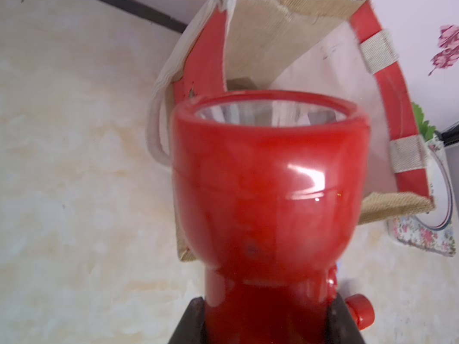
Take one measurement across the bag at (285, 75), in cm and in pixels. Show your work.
True span ≈ 26.4 cm
Opposite edges: (177, 43), (413, 114)
Apparent span = √((413 − 177)² + (114 − 43)²) = 246 px
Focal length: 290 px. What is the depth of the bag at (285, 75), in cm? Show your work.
Depth = focal length × true span ÷ apparent span = 290 × 26.4 ÷ 246 = 31.1 cm
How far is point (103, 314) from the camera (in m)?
0.317
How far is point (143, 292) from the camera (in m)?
0.342
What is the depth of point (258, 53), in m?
0.366
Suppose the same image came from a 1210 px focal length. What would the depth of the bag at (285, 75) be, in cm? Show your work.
Depth = focal length × true span ÷ apparent span = 1210 × 26.4 ÷ 246 = 129.9 cm
